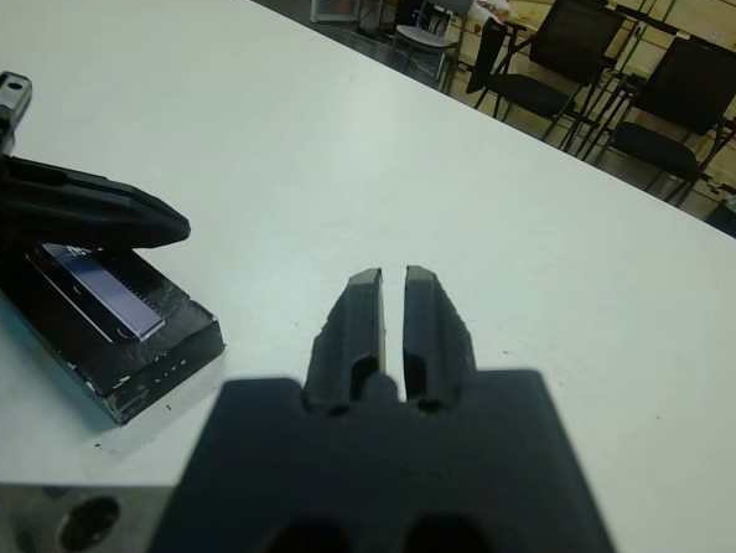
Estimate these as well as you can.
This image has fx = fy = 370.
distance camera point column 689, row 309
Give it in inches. About 12.0 in.
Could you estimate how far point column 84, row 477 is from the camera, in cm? About 14.5 cm.
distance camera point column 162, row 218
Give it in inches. About 7.4 in.
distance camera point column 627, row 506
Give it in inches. About 6.8 in.
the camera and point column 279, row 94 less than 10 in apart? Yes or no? No.
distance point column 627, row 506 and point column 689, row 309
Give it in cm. About 21.9 cm.
